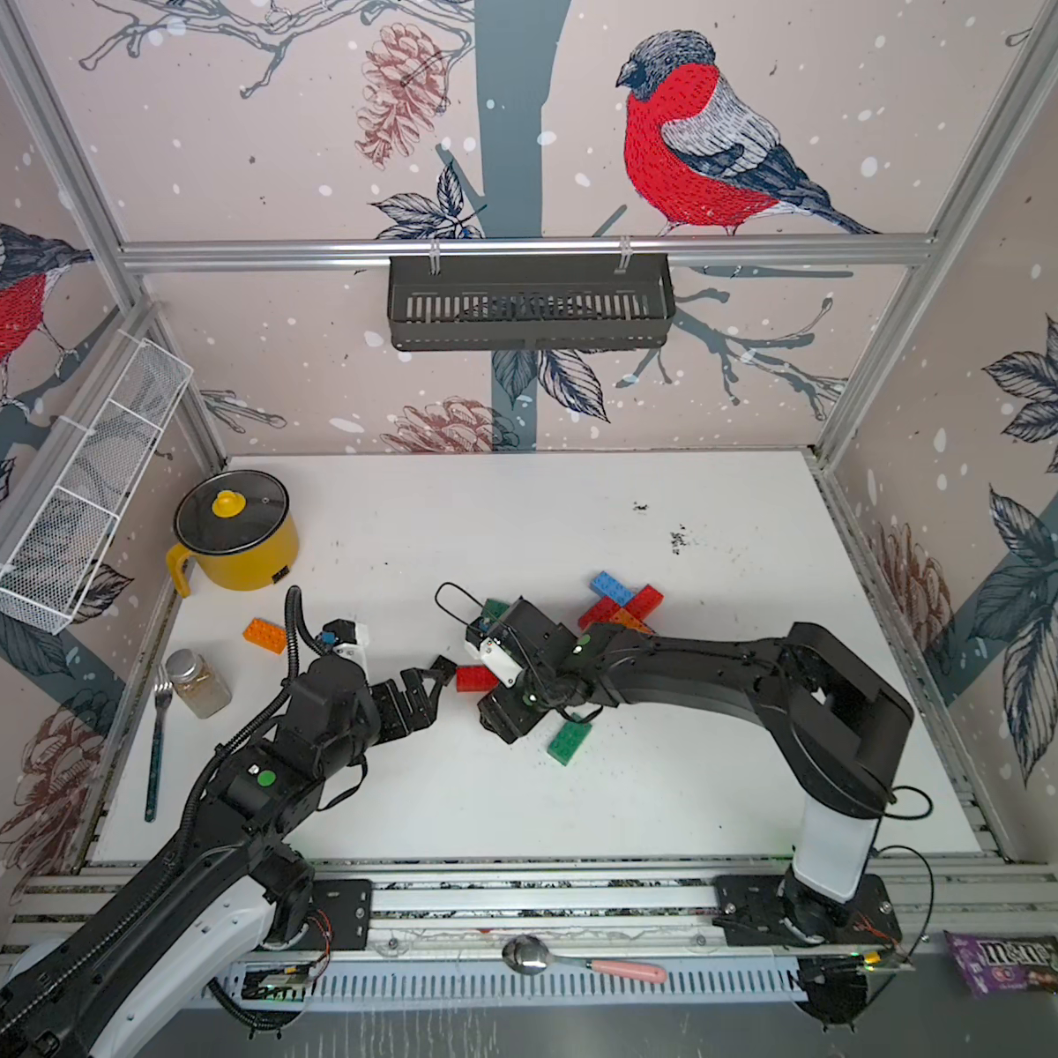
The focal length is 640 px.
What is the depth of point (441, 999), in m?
0.70
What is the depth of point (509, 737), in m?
0.80
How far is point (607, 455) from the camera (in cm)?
126.1
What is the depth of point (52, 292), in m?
0.84
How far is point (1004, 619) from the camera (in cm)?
82.2
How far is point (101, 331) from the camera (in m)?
0.94
